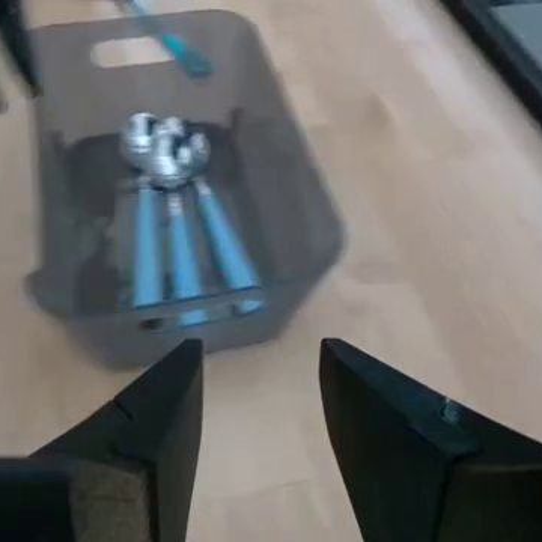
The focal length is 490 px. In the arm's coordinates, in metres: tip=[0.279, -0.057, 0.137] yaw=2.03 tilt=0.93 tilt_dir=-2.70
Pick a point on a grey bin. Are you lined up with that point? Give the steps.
Grey bin: pixel (262, 173)
Spot straight below the gripper: (230, 479)
Gap right in the picture ≈ 0.022 m
Gap up in the picture ≈ 0.175 m
Picture right, in the arm's axes = (cos(yaw), sin(yaw)) = (cos(2.03), sin(2.03)) = (-0.443, 0.896)
Picture up, in the arm's axes = (-sin(yaw), cos(yaw)) = (-0.896, -0.443)
Move = gap right × picture right + gap up × picture up = 0.022 × (-0.443, 0.896) + 0.175 × (-0.896, -0.443) = (-0.167, -0.058) m
Goal = tip + move = (0.279, -0.057) + (-0.167, -0.058) = (0.112, -0.115) m
Distance to move = √((-0.167)² + (-0.058)²) = 0.177 m
Lined up (within 0.02 m)? 0.177 ≥ 0.02, so no
